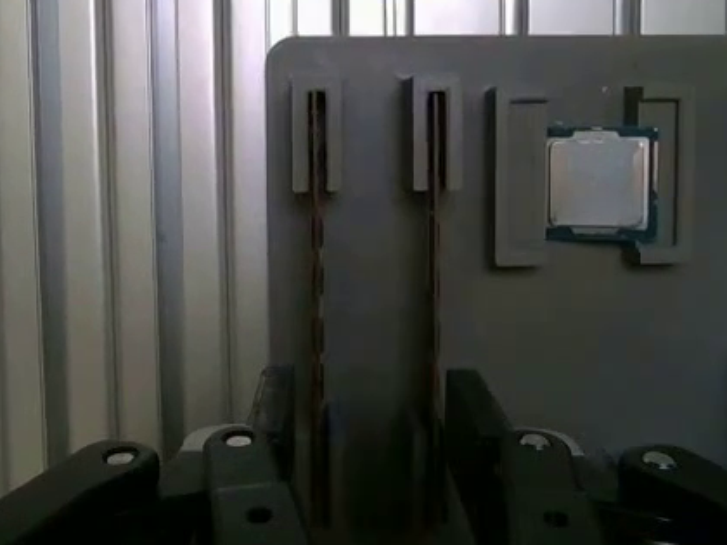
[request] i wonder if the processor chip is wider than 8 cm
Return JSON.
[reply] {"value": false}
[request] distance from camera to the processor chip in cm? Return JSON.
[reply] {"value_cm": 21.9}
